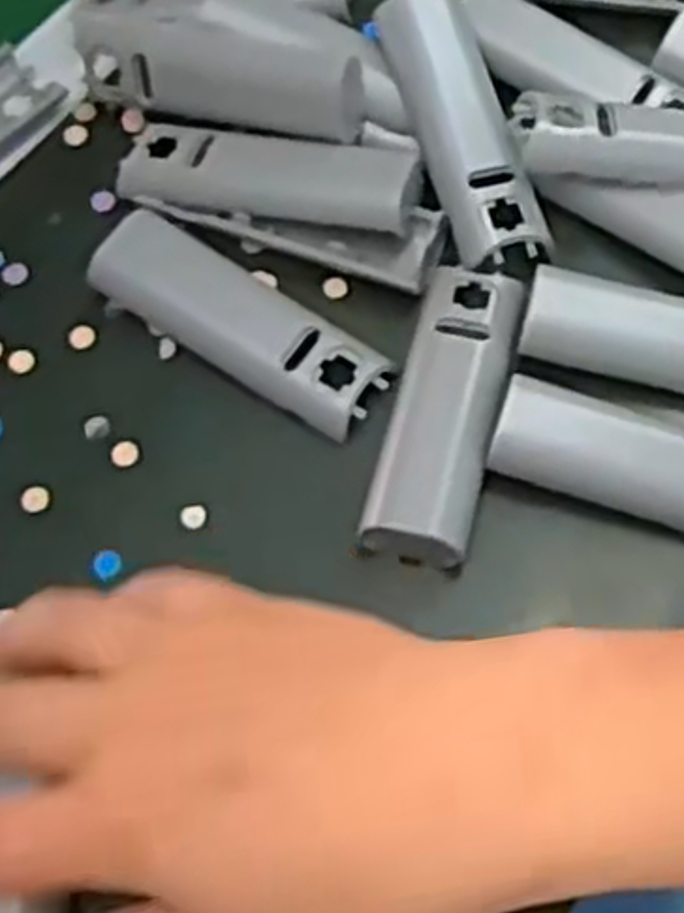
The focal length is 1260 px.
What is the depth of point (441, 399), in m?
0.39
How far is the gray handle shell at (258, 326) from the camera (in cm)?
41.4
